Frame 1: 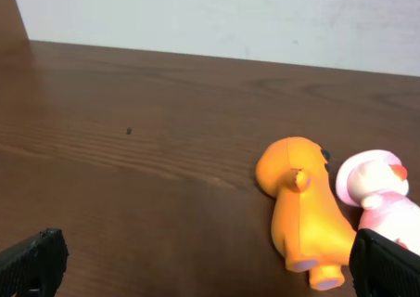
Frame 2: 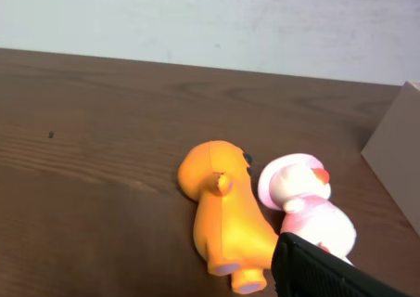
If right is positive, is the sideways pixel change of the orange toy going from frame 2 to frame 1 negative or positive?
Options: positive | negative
positive
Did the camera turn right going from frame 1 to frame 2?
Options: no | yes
yes
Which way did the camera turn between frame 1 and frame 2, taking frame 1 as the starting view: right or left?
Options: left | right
right
